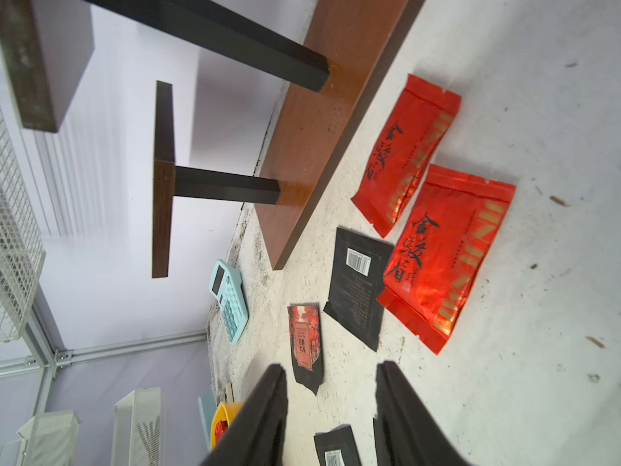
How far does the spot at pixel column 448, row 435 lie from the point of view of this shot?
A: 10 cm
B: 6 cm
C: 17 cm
C
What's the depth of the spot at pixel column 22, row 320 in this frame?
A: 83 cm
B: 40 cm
B
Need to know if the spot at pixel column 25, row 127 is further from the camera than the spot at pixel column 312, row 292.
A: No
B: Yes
A
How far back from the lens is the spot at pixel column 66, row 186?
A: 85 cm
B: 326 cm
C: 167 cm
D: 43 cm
D
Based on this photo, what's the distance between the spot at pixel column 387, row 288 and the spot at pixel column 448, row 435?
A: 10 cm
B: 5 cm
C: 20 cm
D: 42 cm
A
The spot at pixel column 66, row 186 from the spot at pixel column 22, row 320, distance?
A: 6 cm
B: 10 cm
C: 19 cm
C
